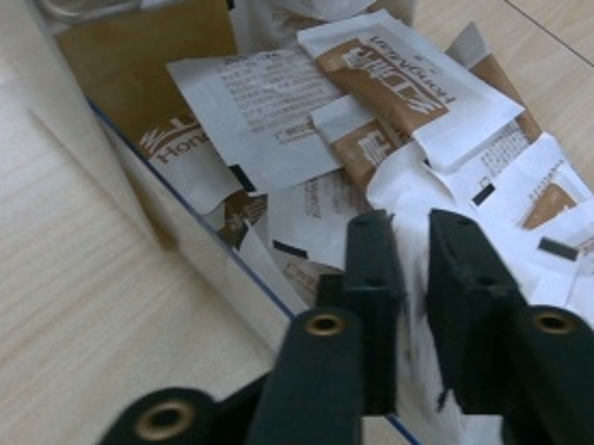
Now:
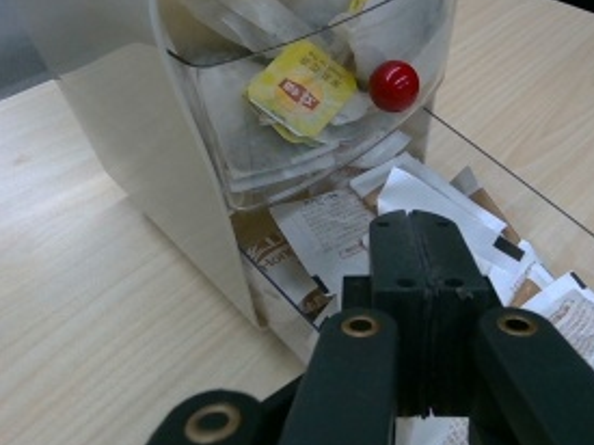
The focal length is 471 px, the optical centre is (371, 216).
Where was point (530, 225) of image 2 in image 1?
[560, 112]
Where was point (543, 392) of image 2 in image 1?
on the gripper
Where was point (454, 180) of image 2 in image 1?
[451, 48]
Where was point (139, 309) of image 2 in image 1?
[7, 225]
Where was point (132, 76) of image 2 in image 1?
out of view
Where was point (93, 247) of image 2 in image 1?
out of view
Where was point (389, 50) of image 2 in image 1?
out of view
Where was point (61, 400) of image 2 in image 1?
out of view
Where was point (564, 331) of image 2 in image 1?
out of view
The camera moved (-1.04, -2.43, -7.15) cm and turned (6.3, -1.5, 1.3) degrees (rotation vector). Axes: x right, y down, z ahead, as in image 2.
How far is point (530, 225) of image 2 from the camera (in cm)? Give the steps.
Same point in image 1: (560, 112)
Lens distortion: small
Without the rotation = (560, 112) rotated by (-6.3, 1.5, -1.3) degrees = (569, 160)
Shift in y = 160 - 225 = -65 px
Pixels from centre = 160 - 216 = -56 px
Depth = (focal length * move down - pixels from centre * move ahead) / shift = (471 * (-2.43) - (-56) * (-7.15)) / (-65) = (-1144.53 - 400.4) / (-65) = -1544.93 / (-65) = 23.8 cm
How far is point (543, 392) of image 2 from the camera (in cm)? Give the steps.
Same point in image 1: it moves with the camera, so can't triangulate
Estimated depth ≈ 5.7 cm
